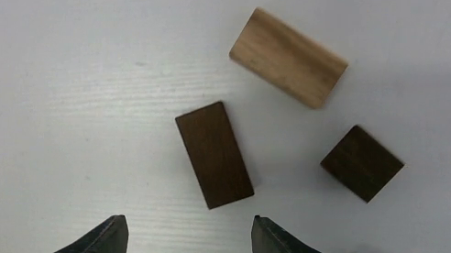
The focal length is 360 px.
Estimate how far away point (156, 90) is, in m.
0.224
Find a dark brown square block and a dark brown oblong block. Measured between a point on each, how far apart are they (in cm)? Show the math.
Dark brown square block: at (362, 162), depth ~ 20.0 cm
Dark brown oblong block: at (214, 153), depth ~ 21.4 cm
Gap across the image ~ 8.2 cm
Depth gap = 21.4 - 20.0 = 1.4 cm
Straight-line distance = sqrt(gap across the image**2 + depth gap**2) = sqrt(8.2**2 + 1.4**2) = 8.3 cm
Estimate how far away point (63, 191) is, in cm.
24.5
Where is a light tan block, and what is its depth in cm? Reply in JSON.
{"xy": [289, 57], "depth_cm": 19.7}
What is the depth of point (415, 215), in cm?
21.7
